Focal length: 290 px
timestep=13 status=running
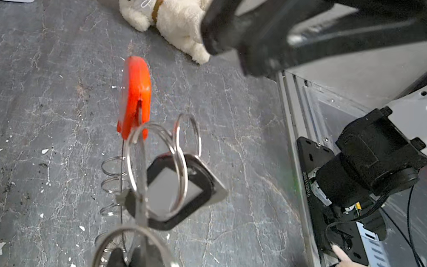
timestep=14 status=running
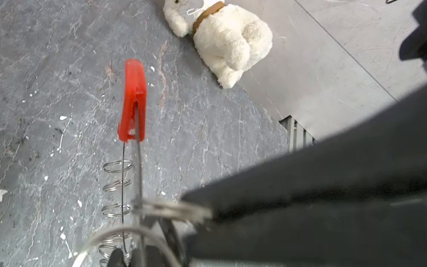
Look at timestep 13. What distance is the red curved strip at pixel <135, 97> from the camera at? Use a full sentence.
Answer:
The range from the camera to the red curved strip at pixel <135, 97> is 98 millimeters.
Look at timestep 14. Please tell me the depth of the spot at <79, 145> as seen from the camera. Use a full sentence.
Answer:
The distance between the camera and the spot at <79, 145> comes out to 326 millimeters.
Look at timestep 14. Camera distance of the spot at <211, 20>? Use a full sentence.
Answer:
The distance between the lens and the spot at <211, 20> is 575 millimeters.
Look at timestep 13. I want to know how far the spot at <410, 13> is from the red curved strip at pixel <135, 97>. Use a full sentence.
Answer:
The real-world distance between the spot at <410, 13> and the red curved strip at pixel <135, 97> is approximately 95 millimeters.
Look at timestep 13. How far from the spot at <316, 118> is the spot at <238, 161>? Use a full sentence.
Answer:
A string stretched from the spot at <238, 161> to the spot at <316, 118> would measure 265 millimeters.
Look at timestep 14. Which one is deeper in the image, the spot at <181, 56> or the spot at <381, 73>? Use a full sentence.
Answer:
Between the spot at <381, 73> and the spot at <181, 56>, the greater distance from the camera belongs to the spot at <381, 73>.
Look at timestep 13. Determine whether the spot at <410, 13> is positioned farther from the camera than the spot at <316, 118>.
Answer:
No.
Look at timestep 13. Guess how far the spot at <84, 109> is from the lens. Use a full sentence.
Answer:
The camera sees the spot at <84, 109> at a depth of 390 millimeters.
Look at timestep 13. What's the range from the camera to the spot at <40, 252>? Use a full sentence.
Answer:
The distance from the camera to the spot at <40, 252> is 262 millimeters.
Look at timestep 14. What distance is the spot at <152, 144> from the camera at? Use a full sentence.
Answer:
The z-distance from the camera to the spot at <152, 144> is 415 millimeters.
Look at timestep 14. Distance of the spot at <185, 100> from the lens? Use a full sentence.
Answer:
The distance between the lens and the spot at <185, 100> is 520 millimeters.
